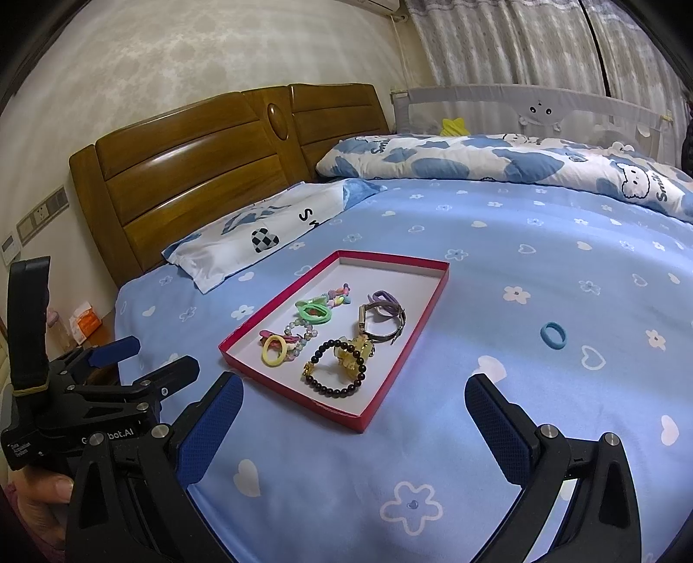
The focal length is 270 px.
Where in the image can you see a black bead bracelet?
(336, 368)

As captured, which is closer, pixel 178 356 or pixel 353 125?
pixel 178 356

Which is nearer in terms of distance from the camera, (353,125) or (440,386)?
(440,386)

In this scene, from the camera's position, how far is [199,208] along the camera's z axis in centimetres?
81.4

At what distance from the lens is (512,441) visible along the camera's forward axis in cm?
6.3

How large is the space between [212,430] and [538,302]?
38.3cm

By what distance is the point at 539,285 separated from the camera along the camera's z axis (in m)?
0.329

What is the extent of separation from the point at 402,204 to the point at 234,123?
758mm

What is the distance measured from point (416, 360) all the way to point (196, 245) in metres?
0.676

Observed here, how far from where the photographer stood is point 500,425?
0.072 metres

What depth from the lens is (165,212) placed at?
71.9 centimetres

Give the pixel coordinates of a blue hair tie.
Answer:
[553, 334]

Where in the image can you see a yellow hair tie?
(274,347)

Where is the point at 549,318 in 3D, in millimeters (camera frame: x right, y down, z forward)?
(254, 27, 274)

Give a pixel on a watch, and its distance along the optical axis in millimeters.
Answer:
[381,323], 342 millimeters

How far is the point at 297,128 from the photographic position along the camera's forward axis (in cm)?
105.1

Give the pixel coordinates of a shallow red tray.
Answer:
[403,342]

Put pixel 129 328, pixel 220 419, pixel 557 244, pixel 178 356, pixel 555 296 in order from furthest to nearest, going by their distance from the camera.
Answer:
pixel 129 328, pixel 557 244, pixel 178 356, pixel 555 296, pixel 220 419

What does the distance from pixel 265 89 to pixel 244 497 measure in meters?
1.346

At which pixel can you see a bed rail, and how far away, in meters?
[542,108], 0.909 meters

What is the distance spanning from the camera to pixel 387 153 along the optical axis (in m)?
1.045

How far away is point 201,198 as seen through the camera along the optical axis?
0.812 m

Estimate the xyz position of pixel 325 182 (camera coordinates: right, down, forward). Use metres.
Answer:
(-0.125, -0.549, 1.192)
